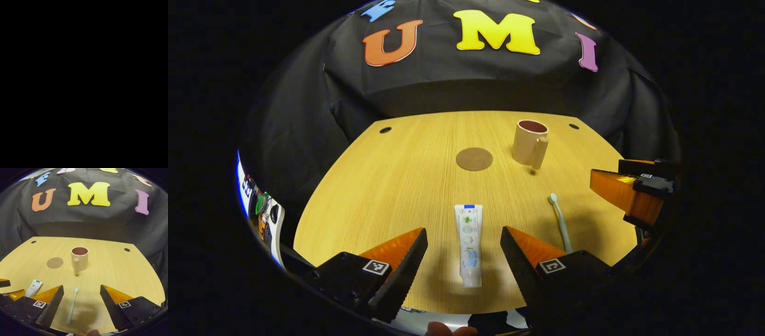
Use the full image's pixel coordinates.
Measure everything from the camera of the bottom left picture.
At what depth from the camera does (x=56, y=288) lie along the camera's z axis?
0.404ft

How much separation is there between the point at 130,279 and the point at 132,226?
49.5 cm

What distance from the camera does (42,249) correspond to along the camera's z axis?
49.5 cm

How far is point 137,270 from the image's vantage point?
0.341 m

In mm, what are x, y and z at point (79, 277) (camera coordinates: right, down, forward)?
(-20, 128, 315)

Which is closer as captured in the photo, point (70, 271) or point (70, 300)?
point (70, 300)

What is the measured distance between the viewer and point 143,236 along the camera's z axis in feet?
1.727

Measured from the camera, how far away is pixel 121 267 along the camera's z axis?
1.205 ft

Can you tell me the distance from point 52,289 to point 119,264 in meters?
0.385

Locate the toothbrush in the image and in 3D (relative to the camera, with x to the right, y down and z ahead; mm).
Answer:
(71, 306), at (-41, 212, 188)

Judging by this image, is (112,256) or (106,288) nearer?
(106,288)

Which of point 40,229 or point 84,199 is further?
point 40,229

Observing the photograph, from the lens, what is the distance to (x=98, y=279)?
0.304 m

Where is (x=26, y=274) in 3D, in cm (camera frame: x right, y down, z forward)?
(-30.0, 12.9, 28.8)

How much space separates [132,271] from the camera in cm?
33.4

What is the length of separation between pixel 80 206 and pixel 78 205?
16 millimetres

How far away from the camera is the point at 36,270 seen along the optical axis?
1.060 ft

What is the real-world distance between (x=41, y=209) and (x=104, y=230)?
649 mm
